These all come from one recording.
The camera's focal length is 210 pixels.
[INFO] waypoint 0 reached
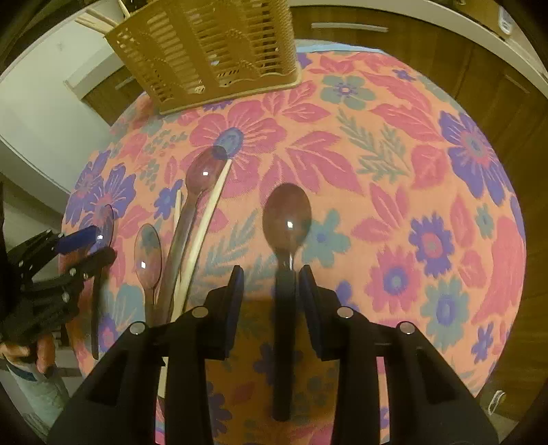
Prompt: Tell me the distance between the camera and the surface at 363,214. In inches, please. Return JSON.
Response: {"answer_in": 5.2}

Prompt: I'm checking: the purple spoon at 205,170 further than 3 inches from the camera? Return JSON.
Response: {"answer": true}

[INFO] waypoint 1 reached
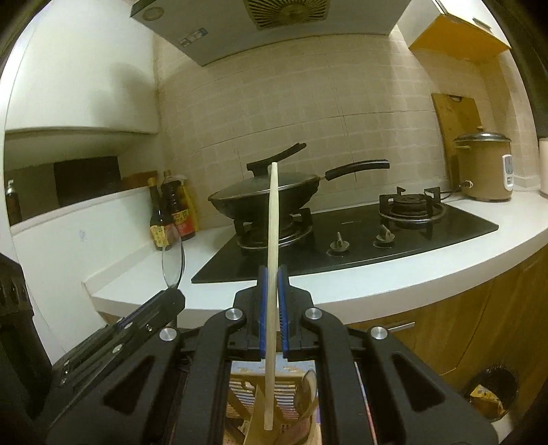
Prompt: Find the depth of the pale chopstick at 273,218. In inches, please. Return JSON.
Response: {"answer_in": 5.8}

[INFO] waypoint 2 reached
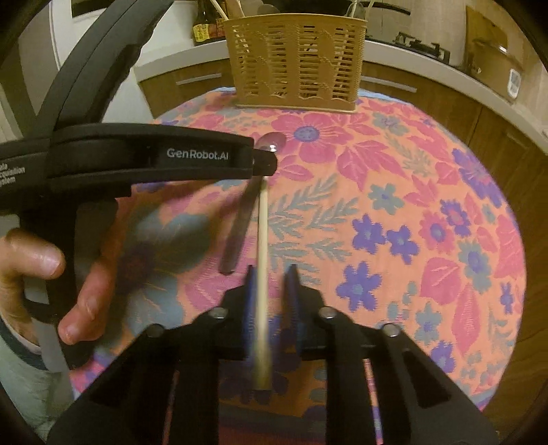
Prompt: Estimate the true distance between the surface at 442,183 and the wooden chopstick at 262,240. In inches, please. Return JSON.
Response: {"answer_in": 7.8}

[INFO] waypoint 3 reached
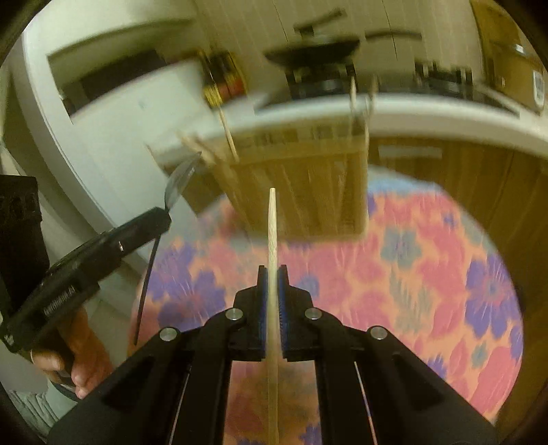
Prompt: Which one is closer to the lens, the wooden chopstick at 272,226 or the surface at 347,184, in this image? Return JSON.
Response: {"answer": "wooden chopstick at 272,226"}

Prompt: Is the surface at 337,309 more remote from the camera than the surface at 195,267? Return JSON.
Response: {"answer": false}

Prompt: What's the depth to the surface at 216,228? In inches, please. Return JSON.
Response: {"answer_in": 14.7}

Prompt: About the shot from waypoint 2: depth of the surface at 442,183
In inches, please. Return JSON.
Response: {"answer_in": 6.7}

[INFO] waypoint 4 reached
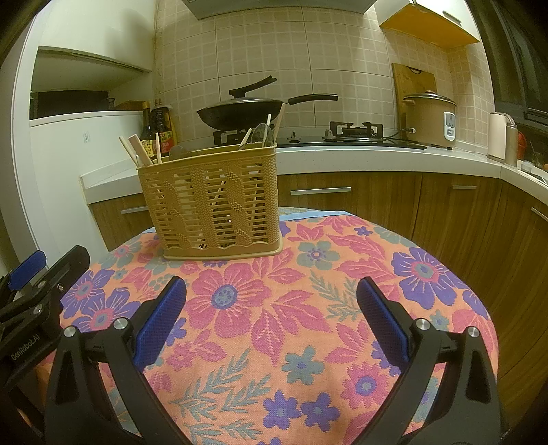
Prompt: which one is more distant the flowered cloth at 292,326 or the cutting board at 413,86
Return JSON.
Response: {"answer": "cutting board"}

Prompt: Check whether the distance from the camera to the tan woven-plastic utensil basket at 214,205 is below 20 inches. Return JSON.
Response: {"answer": true}

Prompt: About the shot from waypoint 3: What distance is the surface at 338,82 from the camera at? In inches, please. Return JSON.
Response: {"answer_in": 19.2}

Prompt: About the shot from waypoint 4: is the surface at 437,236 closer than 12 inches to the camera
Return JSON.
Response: {"answer": false}

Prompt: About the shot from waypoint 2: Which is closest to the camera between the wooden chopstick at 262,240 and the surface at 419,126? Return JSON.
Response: {"answer": "wooden chopstick at 262,240"}

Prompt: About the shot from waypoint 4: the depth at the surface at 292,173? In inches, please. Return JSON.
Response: {"answer_in": 17.7}

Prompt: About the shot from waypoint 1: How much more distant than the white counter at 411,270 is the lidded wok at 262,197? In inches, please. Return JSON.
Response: {"answer_in": 6.9}

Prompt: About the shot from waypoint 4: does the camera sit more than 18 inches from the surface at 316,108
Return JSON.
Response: {"answer": true}

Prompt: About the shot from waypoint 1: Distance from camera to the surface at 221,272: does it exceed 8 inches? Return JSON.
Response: {"answer": true}

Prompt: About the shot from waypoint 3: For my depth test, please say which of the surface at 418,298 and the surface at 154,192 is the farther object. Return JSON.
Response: {"answer": "surface at 154,192"}

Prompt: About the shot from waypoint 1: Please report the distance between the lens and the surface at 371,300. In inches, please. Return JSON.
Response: {"answer_in": 10.4}

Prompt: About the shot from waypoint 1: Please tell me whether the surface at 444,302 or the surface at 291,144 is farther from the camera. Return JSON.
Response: {"answer": "surface at 291,144"}

